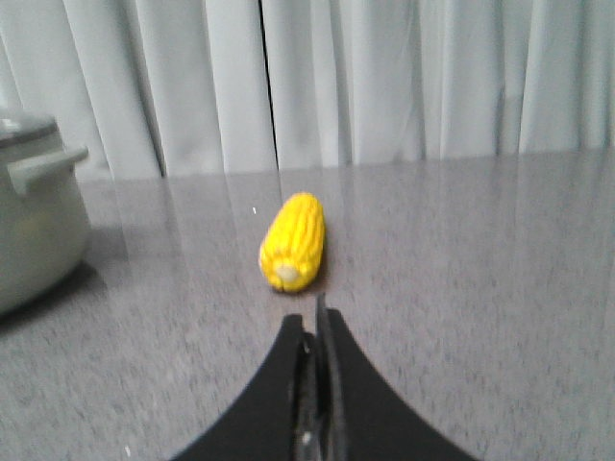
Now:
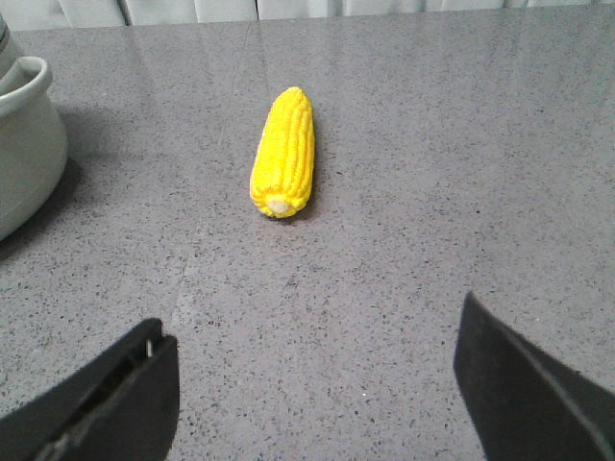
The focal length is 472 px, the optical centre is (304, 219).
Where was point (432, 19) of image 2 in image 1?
[433, 163]
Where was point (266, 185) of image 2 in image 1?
[275, 249]
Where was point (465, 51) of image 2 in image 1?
[465, 180]
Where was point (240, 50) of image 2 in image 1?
[260, 187]
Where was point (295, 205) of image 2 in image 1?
[303, 272]
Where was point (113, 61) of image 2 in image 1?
[146, 198]
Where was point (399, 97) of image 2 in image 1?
[406, 209]
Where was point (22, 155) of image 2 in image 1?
[47, 227]
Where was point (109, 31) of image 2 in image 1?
[145, 180]
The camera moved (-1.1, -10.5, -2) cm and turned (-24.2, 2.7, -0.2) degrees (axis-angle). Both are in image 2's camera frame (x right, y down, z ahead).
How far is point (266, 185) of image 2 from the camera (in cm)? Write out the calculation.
Match in image 1: (275, 249)
Lens distortion: small
With the camera's turn undone = (275, 249) rotated by (24.2, -2.7, 0.2) degrees = (250, 41)
Parallax in y = 41 − 185 = -144 px
Pixels from centre = 41 − 219 = -178 px
Depth = (focal length × move down − pixels from centre × move ahead) / parallax = (472 × (-10.5) − (-178) × (-2)) / (-144) = (-4956 − 356) / (-144) = -5312 / (-144) = 36.9 cm
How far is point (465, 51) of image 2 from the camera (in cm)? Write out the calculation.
Match in image 1: (465, 180)
Lens distortion: small
With the camera's turn undone = (465, 180) rotated by (24.2, -2.7, 0.2) degrees = (461, -39)
Parallax in y = -39 − 51 = -90 px
Pixels from centre = -39 − 219 = -258 px
Depth = (focal length × move down − pixels from centre × move ahead) / parallax = (472 × (-10.5) − (-258) × (-2)) / (-90) = (-4956 − 516) / (-90) = -5472 / (-90) = 60.8 cm
